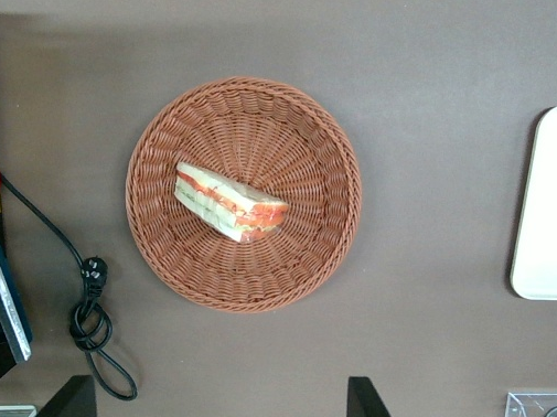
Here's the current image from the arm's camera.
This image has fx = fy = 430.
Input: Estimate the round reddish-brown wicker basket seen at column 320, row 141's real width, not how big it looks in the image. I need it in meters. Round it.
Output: 0.29 m
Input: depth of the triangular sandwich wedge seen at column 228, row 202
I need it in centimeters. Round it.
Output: 47 cm
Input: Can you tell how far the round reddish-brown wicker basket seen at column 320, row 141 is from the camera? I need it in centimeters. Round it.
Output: 54 cm
